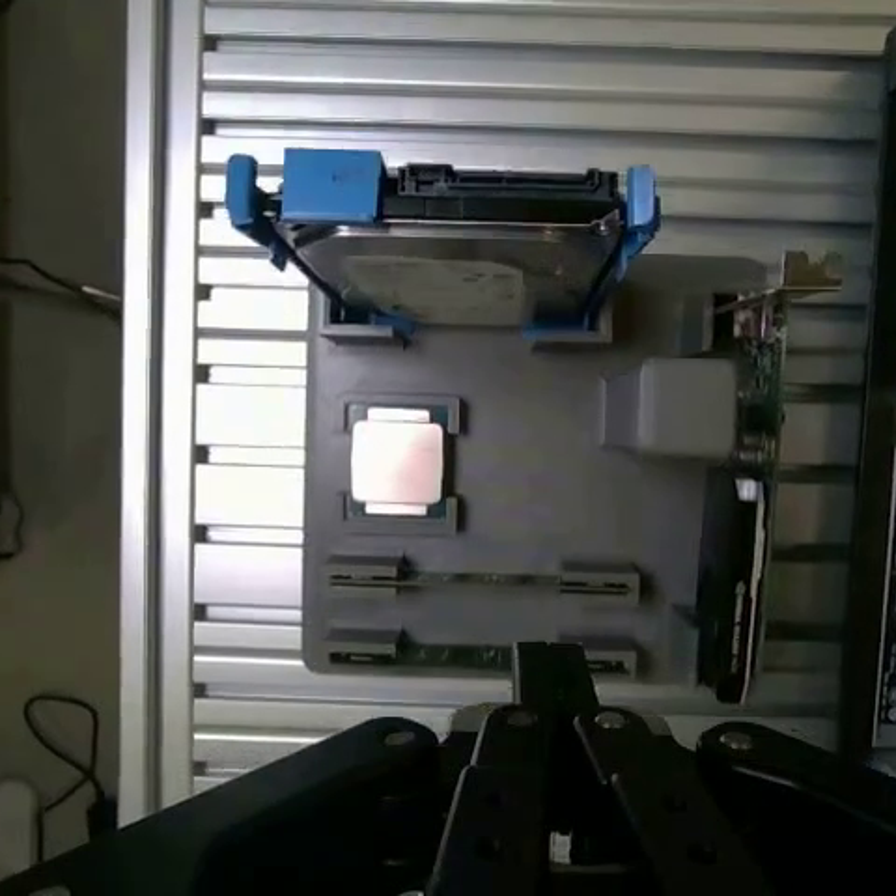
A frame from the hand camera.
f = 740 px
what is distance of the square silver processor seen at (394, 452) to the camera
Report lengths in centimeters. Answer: I'd estimate 33.9 centimeters.
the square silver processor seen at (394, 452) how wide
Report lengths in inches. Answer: It measures about 1.7 inches.
